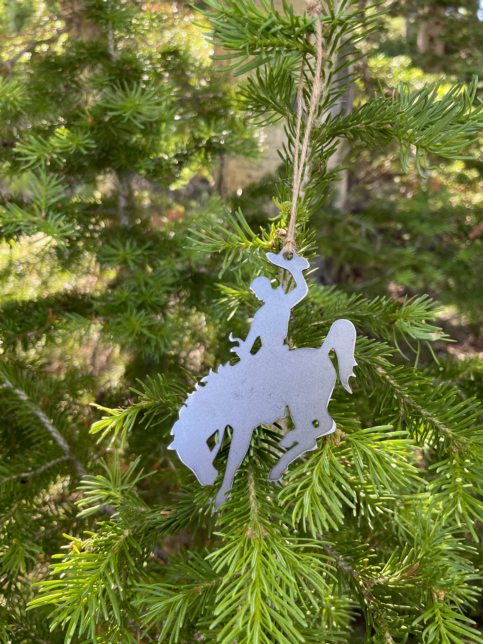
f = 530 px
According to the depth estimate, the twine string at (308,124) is 8 inches from the camera.
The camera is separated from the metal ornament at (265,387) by 8 inches.
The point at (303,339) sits 9 inches from the camera.
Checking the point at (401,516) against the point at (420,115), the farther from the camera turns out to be the point at (401,516).
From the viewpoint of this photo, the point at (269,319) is 9 inches away.
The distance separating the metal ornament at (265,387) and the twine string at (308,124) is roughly 4 inches.
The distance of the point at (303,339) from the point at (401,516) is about 4 inches.
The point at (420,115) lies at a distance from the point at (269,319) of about 4 inches.
